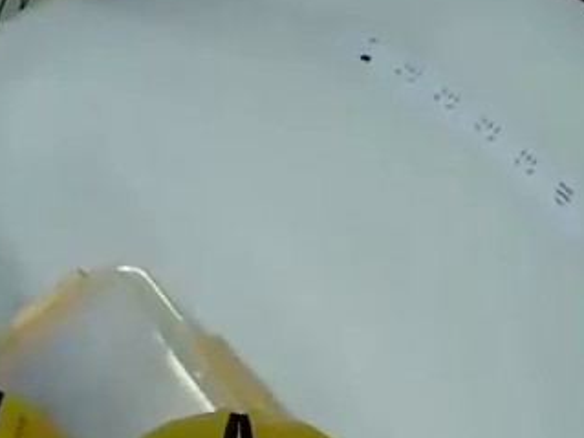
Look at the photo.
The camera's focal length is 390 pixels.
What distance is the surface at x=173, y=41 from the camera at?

35.1 centimetres

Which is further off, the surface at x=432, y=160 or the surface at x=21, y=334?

The surface at x=432, y=160

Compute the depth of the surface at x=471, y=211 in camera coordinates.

25.2 centimetres

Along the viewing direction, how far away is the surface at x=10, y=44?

38.7 centimetres

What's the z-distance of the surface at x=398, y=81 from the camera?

31.8 centimetres

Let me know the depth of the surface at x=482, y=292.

22.2 centimetres

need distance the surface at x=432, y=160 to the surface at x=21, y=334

31.2 centimetres

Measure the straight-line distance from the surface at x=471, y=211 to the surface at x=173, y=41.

31.3 centimetres

